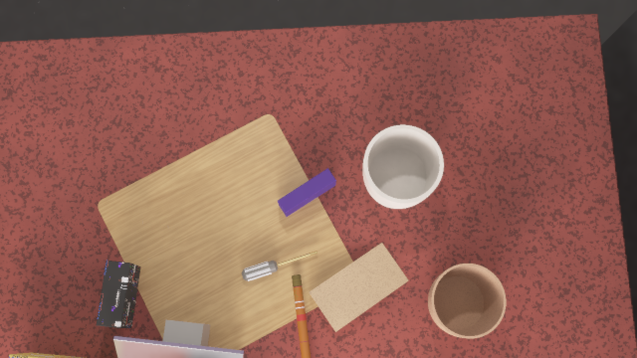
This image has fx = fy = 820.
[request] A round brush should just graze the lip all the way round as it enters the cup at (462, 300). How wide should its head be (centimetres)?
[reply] 8 centimetres
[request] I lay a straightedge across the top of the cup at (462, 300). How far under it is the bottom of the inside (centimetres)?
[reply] 8 centimetres
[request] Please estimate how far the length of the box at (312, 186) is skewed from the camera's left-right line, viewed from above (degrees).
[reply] 33 deg
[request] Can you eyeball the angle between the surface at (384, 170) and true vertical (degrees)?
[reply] 90 deg
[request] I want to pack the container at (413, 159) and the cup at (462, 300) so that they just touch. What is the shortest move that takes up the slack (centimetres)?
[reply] 9 centimetres
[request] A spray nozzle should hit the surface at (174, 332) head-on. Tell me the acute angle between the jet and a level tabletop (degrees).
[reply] 90 deg
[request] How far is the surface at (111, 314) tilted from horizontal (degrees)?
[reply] 0 deg
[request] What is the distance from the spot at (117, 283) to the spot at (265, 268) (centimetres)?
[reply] 18 centimetres
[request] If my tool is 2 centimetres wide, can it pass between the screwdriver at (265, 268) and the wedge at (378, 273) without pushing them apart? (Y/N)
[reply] Y
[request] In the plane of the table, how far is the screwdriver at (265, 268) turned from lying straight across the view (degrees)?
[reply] 18 deg
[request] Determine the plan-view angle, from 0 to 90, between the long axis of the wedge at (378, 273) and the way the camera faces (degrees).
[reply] 54 deg
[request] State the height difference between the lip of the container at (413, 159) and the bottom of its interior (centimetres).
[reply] 8 centimetres
